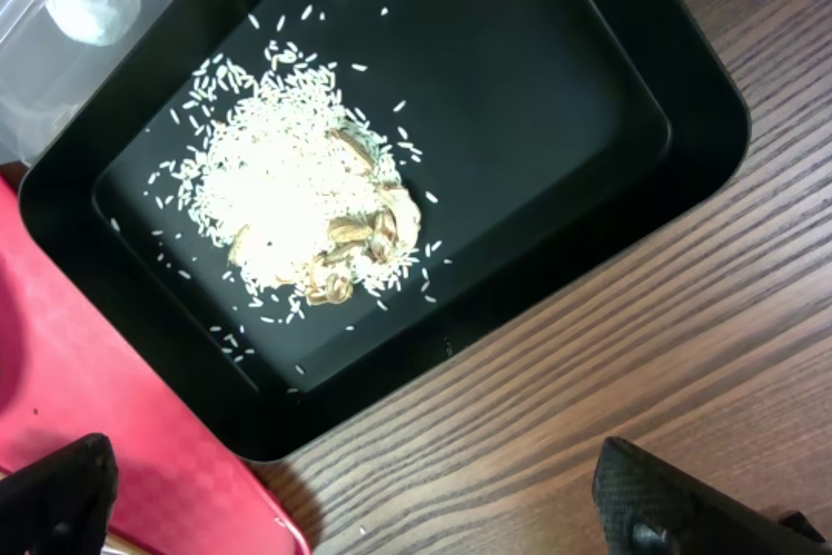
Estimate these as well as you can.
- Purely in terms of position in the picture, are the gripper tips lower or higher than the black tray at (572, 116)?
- Lower
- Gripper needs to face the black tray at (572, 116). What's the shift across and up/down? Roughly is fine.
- 95 mm right, 44 mm up
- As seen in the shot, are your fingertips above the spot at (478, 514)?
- Yes
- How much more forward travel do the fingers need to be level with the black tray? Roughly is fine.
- About 157 mm
